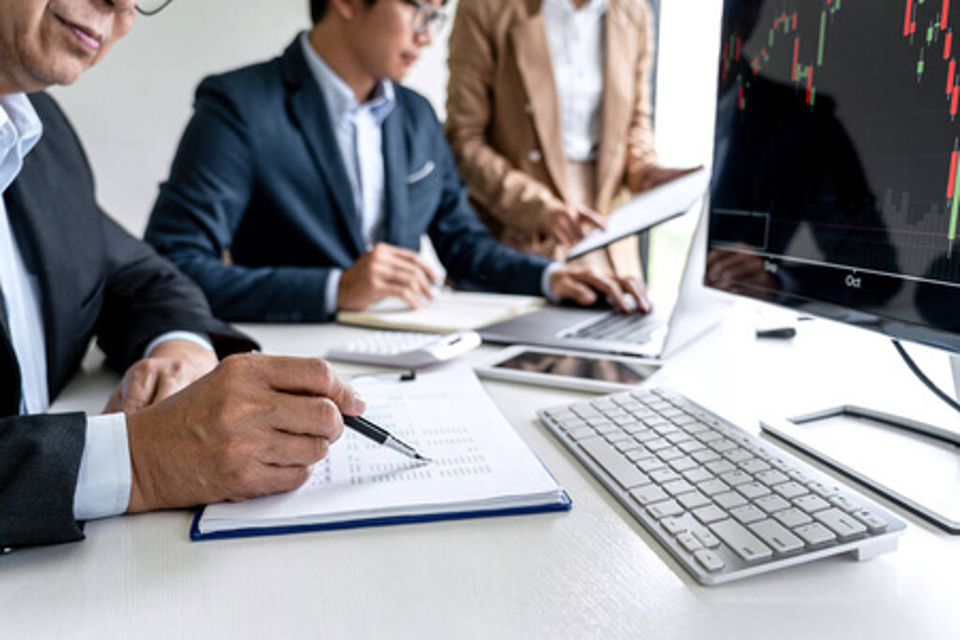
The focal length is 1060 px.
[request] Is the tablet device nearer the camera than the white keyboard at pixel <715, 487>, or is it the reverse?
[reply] white keyboard
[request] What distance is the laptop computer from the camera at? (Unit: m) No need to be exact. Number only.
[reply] 1.13
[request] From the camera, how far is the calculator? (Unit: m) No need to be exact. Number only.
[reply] 1.01
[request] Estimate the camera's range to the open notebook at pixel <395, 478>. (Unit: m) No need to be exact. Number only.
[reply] 0.71
